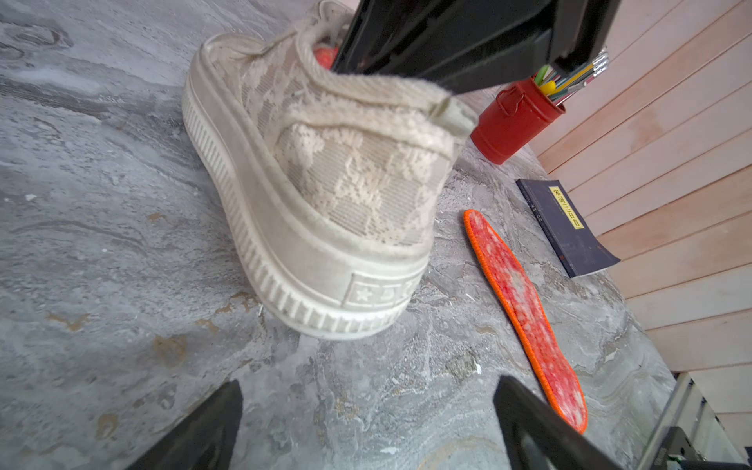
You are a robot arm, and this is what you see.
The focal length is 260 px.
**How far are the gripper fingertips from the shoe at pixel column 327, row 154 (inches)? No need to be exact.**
Roughly 3 inches.

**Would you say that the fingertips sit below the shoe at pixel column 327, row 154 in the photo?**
Yes.

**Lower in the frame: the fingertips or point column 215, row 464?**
In the frame, point column 215, row 464 appears lower than the fingertips.

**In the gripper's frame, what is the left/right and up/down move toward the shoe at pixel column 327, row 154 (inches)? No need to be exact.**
Left 1 inch and up 3 inches.

